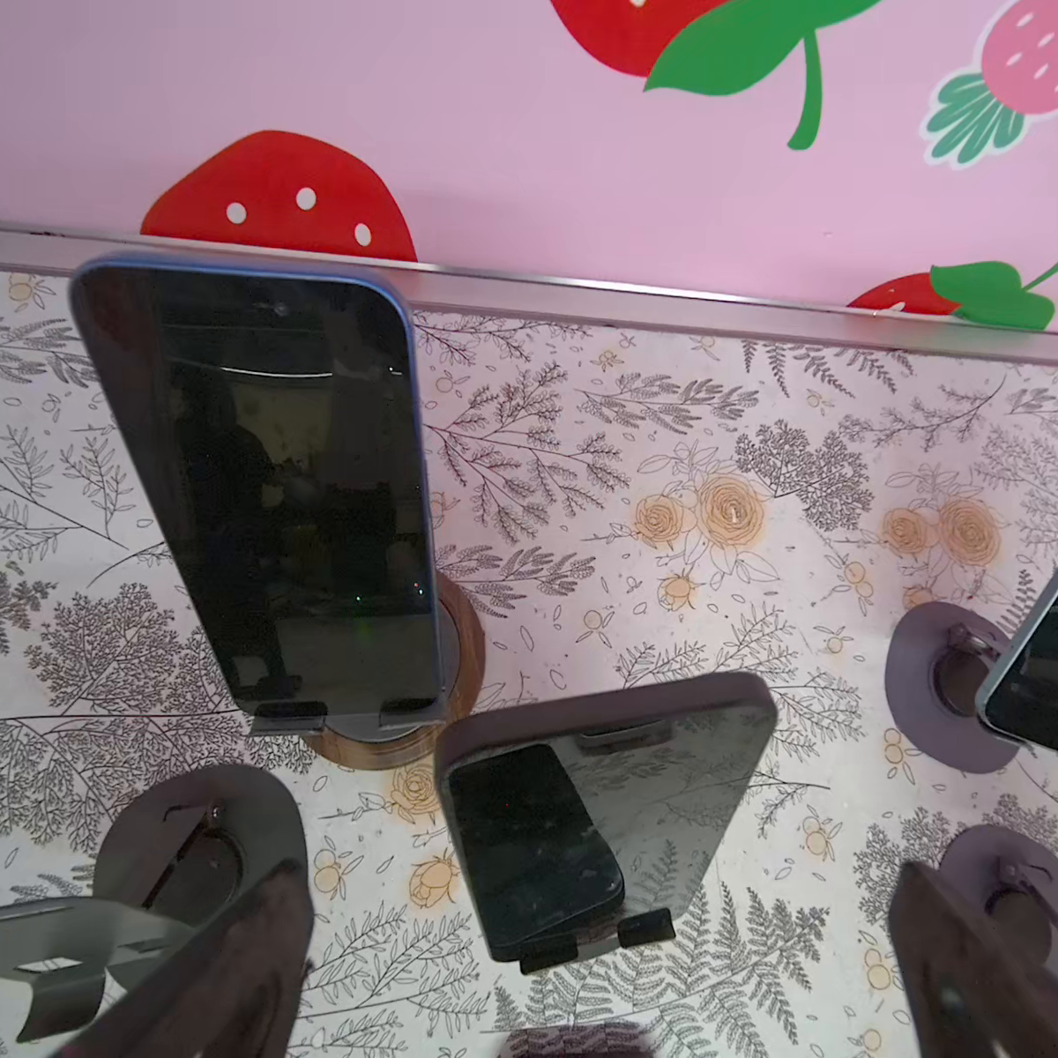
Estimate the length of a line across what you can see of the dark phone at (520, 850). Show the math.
Actual size ≈ 3.3 cm
Endpoints: (463, 869), (595, 827)
Apparent size = √((595 − 463)² + (869 − 827)²) = 139 px
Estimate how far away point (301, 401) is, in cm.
14.7
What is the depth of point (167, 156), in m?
0.307
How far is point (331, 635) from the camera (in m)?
0.196
